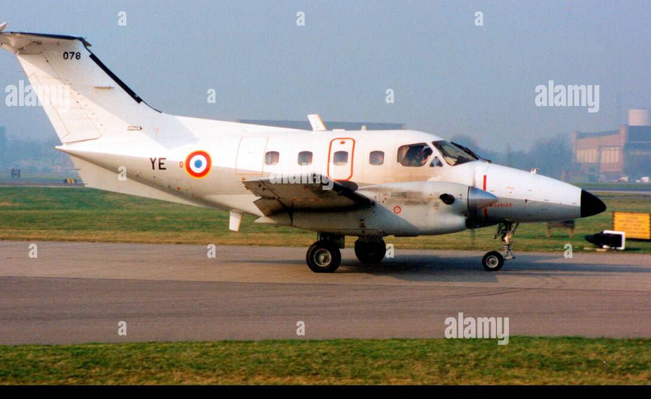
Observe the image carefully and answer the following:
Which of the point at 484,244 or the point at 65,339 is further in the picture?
the point at 484,244

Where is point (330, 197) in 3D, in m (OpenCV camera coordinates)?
(0.11, -0.05, 16.01)

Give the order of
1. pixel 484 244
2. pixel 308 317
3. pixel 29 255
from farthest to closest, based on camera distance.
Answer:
pixel 484 244, pixel 29 255, pixel 308 317

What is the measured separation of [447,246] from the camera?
2421cm

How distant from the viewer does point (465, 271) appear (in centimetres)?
1761

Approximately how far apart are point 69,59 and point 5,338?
35.5ft

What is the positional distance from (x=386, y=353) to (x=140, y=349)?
3.16m

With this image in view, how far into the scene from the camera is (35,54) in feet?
60.4

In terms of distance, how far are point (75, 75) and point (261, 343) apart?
1213 cm

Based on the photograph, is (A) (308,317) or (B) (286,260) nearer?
(A) (308,317)

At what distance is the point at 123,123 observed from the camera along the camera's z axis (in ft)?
61.3

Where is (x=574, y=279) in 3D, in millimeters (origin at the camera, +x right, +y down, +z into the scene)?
(5738, 1848, 16450)

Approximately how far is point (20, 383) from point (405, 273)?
11124 millimetres

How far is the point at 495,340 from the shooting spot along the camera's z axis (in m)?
9.98

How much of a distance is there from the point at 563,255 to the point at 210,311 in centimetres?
1330

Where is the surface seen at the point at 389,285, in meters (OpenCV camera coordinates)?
(1.38, 1.86, 15.28)

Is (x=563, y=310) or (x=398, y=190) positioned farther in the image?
(x=398, y=190)

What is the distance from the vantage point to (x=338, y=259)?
17.0 metres

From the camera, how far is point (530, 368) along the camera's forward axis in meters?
8.37

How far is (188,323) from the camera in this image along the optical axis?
10.9 meters

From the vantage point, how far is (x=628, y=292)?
1460 centimetres

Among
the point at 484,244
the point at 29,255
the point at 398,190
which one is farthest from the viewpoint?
the point at 484,244

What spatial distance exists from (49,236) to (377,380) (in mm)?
20412
